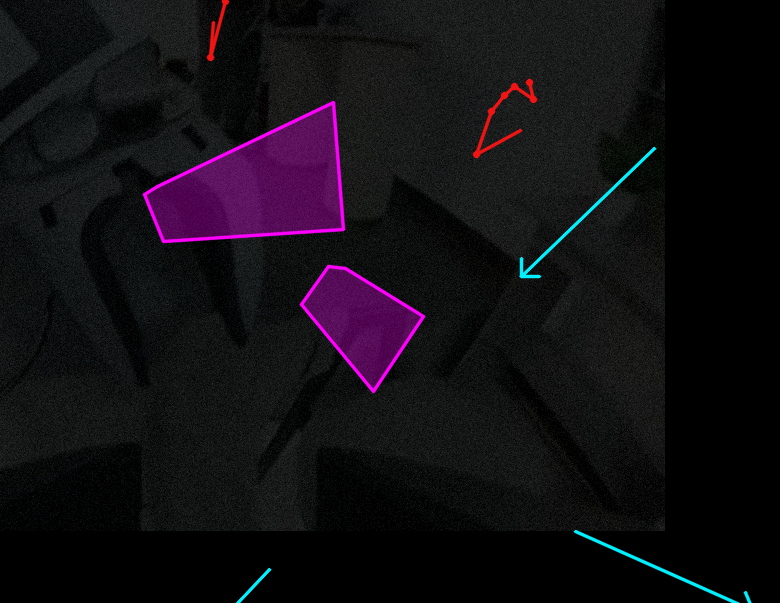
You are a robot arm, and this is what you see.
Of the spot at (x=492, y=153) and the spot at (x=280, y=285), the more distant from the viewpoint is the spot at (x=492, y=153).
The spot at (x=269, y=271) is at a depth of one hundred twelve centimetres.
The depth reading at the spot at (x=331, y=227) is one hundred forty-four centimetres.
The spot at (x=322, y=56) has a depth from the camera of one hundred sixty-seven centimetres.
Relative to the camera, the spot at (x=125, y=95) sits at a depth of nine centimetres.
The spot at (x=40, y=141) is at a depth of ten centimetres.
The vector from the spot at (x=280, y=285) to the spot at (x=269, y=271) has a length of eight centimetres.
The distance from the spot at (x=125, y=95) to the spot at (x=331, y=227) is one hundred thirty-five centimetres.
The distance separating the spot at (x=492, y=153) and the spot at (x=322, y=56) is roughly ninety-five centimetres.
